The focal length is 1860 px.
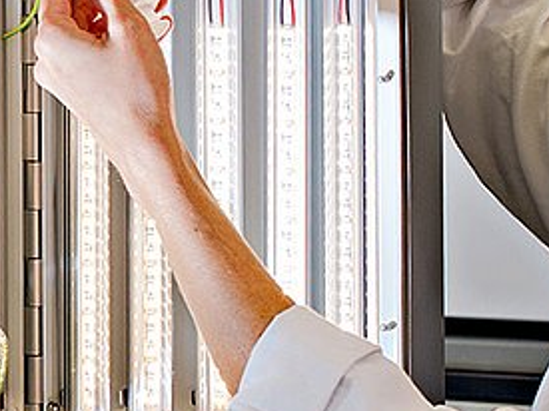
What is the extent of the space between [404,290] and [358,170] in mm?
94

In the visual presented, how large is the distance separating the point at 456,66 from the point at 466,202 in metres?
1.61

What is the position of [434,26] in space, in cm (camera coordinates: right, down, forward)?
(12, -13, 136)

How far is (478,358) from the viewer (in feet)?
10.9

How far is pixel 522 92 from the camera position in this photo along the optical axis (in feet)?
5.60

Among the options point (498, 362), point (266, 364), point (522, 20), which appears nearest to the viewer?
point (266, 364)

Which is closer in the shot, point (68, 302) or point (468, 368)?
point (68, 302)

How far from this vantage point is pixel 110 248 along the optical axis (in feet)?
4.56

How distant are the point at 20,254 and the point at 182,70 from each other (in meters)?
0.18

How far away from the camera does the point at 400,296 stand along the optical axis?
4.45 feet

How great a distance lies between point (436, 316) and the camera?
4.47 feet

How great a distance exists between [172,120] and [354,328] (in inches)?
8.6

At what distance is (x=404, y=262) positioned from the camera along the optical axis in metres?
1.36

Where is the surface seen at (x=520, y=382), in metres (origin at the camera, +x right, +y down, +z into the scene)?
(0.43, 0.31, 3.27)

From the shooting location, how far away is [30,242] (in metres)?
1.36

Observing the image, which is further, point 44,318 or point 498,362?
point 498,362

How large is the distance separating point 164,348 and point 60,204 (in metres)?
0.13

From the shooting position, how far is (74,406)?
1379 mm

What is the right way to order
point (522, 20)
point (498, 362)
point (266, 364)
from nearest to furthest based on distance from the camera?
point (266, 364) → point (522, 20) → point (498, 362)

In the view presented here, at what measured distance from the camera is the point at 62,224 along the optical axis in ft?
4.50

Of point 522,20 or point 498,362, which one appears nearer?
point 522,20

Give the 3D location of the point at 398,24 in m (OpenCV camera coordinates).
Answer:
(0.09, -0.13, 1.35)

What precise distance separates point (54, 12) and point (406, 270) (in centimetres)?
32
